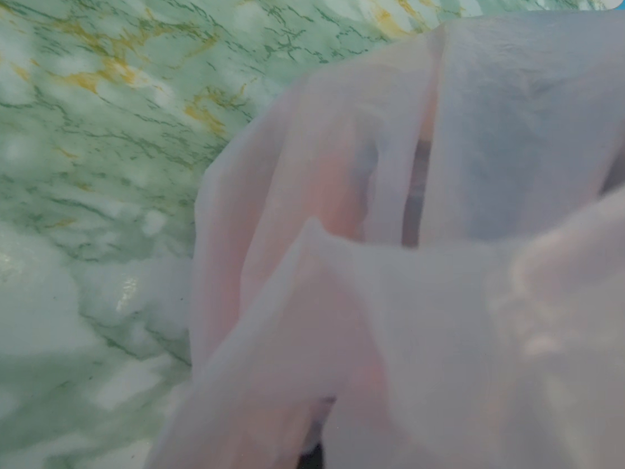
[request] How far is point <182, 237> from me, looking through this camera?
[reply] 0.148 m
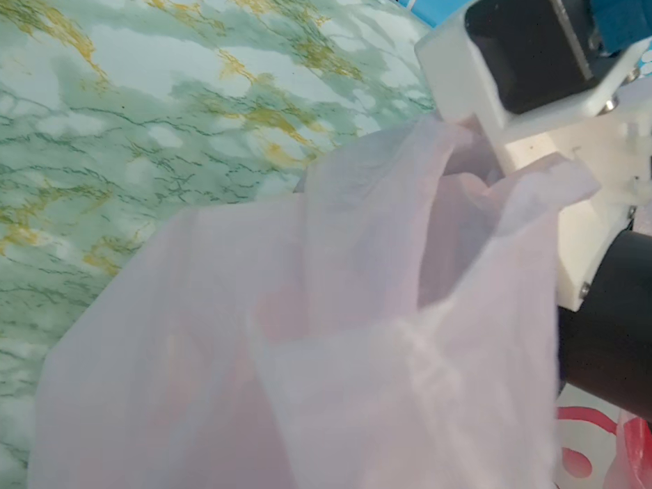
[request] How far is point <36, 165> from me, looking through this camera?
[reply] 0.223 m
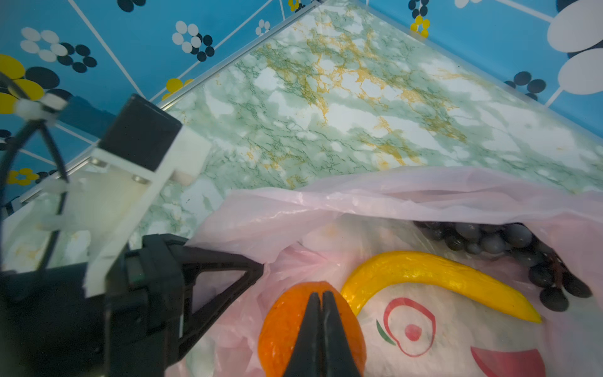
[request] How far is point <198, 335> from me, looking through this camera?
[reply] 0.143 m
